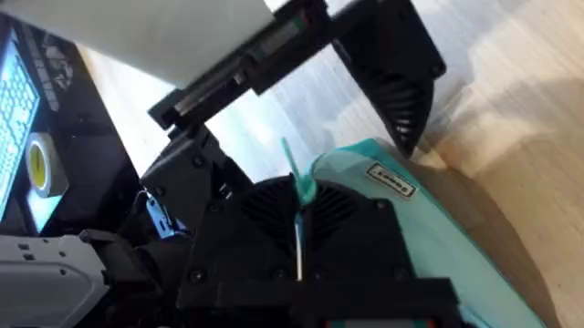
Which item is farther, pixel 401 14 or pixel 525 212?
pixel 525 212

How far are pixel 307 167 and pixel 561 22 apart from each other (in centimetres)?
21.1

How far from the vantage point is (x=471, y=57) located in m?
0.235

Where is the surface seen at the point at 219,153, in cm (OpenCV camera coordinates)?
(-4.7, -0.4, 20.6)

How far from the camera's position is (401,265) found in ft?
0.389

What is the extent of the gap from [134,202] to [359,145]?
0.357 meters

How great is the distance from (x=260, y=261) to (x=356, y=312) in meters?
0.042

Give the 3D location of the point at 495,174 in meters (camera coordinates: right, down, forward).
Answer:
(0.140, 0.011, 0.233)

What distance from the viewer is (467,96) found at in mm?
238

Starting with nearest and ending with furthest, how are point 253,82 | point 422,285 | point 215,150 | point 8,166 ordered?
point 422,285
point 253,82
point 215,150
point 8,166

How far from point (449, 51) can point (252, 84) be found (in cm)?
16.3

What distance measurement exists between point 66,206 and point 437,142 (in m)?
0.616

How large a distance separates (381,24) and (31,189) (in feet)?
2.444

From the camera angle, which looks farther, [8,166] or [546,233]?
[8,166]

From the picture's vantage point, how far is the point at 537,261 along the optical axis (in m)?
0.225

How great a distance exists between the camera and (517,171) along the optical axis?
0.226 metres

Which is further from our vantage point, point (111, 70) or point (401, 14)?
point (111, 70)

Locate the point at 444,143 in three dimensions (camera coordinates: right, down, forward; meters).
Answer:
(0.111, -0.012, 0.250)

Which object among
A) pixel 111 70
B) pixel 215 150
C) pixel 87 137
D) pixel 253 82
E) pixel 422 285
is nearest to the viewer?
pixel 422 285

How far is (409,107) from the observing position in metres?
0.193

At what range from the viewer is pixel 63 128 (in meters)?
0.562

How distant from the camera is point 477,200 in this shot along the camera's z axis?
0.792 feet

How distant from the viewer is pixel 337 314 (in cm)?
9.5
